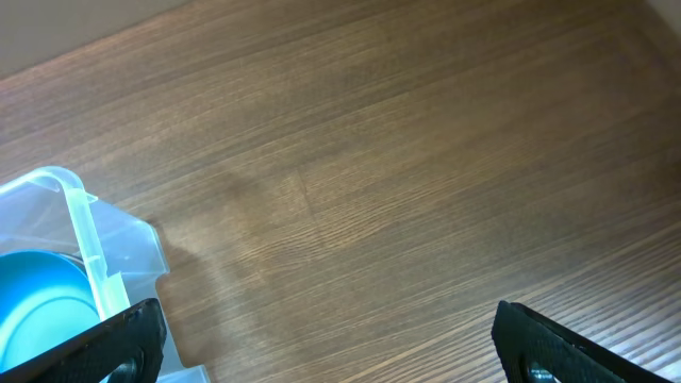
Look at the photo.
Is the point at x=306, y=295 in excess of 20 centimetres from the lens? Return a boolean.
true
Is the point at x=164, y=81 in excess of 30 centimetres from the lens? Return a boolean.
true
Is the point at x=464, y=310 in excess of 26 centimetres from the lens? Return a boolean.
true
